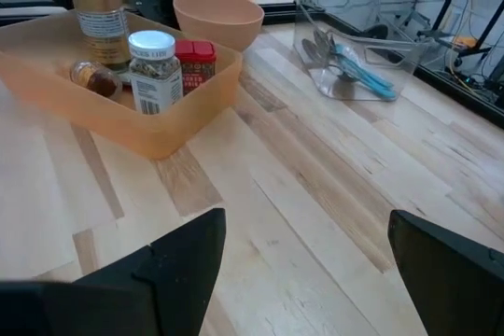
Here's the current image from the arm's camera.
From the wrist cam's point of view, where is the tan bowl @ (202,21) relative to the gripper's aim, horizontally and vertically? Roughly is fine. Reply in plain English.
Shift it 13 centimeters to the left and 10 centimeters up.

I need to know whether the red-lidded jar is less than 23 centimeters from the hand's fingertips.
No

